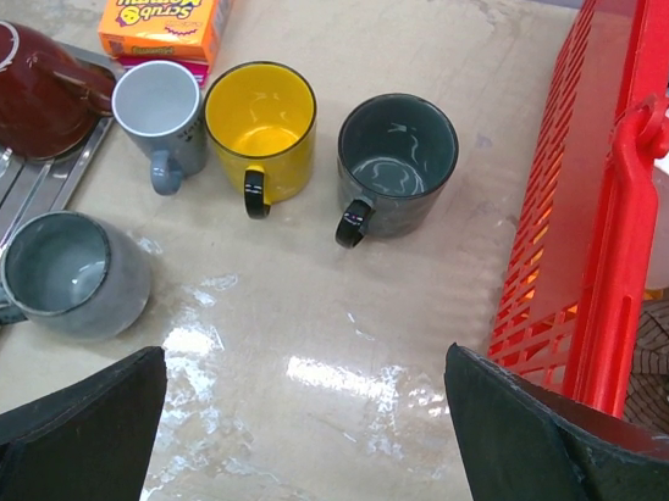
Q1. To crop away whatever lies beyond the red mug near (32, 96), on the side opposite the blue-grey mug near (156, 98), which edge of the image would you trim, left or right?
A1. Left

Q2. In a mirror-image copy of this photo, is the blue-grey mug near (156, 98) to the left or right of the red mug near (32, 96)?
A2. Left

